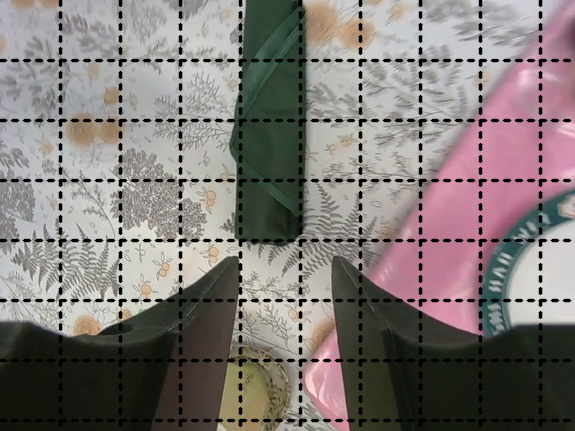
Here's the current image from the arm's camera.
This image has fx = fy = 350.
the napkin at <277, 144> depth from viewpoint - 32 cm.
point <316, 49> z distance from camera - 34 cm.
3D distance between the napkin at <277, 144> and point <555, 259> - 26 cm.
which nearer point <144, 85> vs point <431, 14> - Point <431, 14>.
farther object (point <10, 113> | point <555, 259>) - Point <10, 113>.
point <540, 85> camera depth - 29 cm.
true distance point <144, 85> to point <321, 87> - 20 cm.
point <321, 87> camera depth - 34 cm.
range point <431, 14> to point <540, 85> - 11 cm.
